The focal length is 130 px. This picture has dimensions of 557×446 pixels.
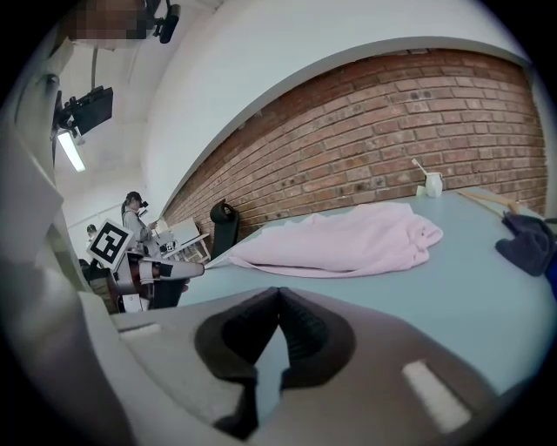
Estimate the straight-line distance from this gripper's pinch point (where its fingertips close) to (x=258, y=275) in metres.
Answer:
0.245

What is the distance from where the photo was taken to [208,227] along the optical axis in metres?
1.477

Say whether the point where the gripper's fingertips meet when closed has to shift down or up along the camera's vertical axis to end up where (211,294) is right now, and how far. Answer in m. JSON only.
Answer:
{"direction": "down", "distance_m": 0.145}

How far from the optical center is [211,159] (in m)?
1.030

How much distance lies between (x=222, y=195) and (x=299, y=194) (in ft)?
2.409

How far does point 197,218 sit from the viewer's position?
157.8cm

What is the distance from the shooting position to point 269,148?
73.3 cm

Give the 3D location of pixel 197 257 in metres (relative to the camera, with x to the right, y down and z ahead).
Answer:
(-1.009, 0.443, 1.453)

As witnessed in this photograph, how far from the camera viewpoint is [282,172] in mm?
751

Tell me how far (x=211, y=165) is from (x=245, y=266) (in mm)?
1065

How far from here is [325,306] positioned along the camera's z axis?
7.1cm

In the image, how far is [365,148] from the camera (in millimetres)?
493

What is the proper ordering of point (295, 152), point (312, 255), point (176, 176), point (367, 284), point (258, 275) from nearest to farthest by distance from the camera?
point (367, 284) → point (312, 255) → point (258, 275) → point (295, 152) → point (176, 176)

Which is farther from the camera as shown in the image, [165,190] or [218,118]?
[165,190]

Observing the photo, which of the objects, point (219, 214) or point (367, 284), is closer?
point (367, 284)

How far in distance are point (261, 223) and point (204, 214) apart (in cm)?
85.8

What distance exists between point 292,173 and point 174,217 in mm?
2582

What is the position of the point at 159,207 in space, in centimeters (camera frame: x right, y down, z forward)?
(-246.5, -28.7, 215.5)

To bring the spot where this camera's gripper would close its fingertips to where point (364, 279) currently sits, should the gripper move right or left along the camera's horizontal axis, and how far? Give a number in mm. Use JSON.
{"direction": "right", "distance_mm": 155}

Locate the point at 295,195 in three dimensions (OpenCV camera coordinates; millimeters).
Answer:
(94, -154, 761)

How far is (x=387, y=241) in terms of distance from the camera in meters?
0.189

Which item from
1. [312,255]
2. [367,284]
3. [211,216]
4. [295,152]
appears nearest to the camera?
[367,284]

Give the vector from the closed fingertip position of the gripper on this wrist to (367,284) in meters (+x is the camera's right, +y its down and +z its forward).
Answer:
(0.154, 0.052, 0.078)

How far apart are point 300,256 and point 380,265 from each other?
0.160 meters

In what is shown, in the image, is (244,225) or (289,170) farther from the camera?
(244,225)

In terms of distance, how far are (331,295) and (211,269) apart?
0.451 metres

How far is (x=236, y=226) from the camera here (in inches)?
32.41
